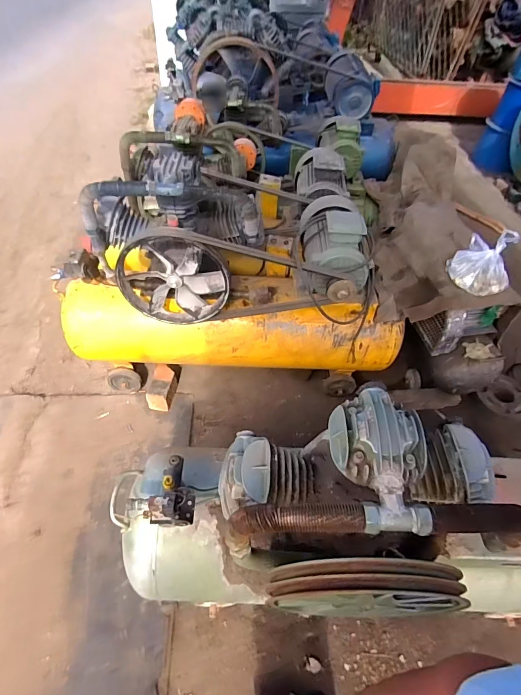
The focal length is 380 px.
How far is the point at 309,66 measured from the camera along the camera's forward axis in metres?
2.37

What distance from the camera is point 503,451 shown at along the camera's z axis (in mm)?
1614

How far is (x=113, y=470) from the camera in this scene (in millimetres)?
1467

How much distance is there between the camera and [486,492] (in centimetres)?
70.4

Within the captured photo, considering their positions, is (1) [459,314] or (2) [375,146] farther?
(2) [375,146]

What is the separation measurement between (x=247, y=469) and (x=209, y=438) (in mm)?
956

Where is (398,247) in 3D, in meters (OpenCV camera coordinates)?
(0.552, -0.398, 1.509)

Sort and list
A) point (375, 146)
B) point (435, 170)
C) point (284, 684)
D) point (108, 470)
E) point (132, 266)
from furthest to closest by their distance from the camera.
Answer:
point (375, 146) > point (435, 170) > point (132, 266) > point (108, 470) > point (284, 684)

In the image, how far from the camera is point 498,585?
0.92 meters

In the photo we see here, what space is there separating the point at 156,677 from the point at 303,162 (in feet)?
6.17

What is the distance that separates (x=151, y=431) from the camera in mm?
1610

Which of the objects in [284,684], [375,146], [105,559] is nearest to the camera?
[284,684]

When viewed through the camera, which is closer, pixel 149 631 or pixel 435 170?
pixel 149 631

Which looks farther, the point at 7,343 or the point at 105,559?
the point at 7,343

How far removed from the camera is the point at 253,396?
5.676ft

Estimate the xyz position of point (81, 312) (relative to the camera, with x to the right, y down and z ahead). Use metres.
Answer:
(-0.702, -0.139, 1.485)

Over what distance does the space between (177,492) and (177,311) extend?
0.75 metres

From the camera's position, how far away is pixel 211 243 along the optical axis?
111.5 cm

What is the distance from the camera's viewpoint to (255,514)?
21.24 inches

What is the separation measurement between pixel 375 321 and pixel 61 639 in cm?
146.0

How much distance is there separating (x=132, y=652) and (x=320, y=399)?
1.10m

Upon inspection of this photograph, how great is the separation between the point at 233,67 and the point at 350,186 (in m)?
0.85

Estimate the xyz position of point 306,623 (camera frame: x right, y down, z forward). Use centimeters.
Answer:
(14.5, 86.4, 118.5)
